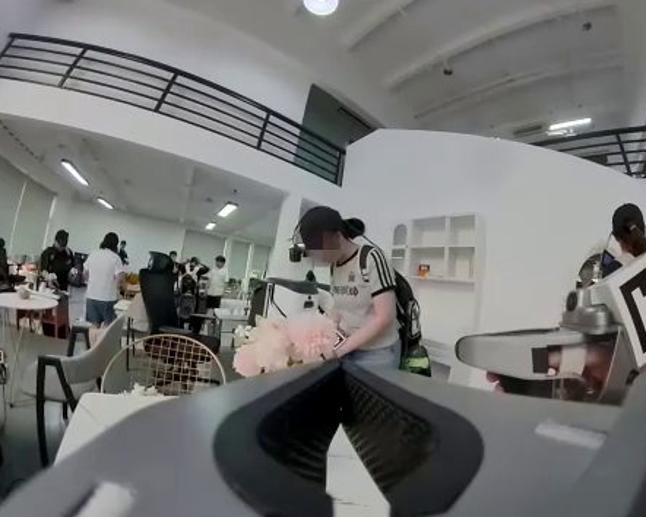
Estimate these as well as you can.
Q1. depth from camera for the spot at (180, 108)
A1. 2436 mm.

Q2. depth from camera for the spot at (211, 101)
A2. 2713 mm.

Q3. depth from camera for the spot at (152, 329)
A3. 1412 mm.

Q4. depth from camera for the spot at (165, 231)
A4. 6086 mm.

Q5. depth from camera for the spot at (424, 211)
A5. 2517 mm.

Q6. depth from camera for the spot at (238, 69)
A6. 2911 mm.

